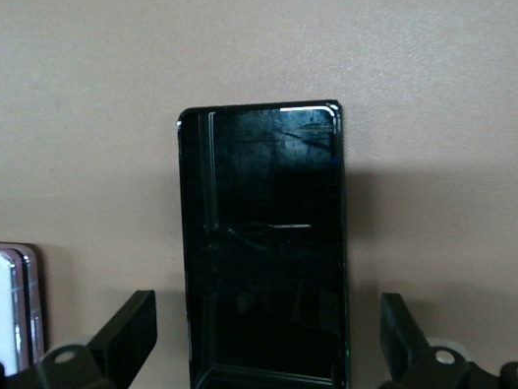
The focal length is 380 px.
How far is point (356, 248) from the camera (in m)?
0.162
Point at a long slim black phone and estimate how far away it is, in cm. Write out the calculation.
Pixel: (262, 181)
Endpoints: (185, 250), (344, 244)
Span in pixels = sqrt((344 - 185)**2 + (250 - 244)**2) = 159 px
True span ~ 6.8 cm
Distance from the camera = focal length * true span / span in pixels = 380 * 6.8 / 159 = 16.3 cm
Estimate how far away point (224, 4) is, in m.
0.164
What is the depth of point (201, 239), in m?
0.162
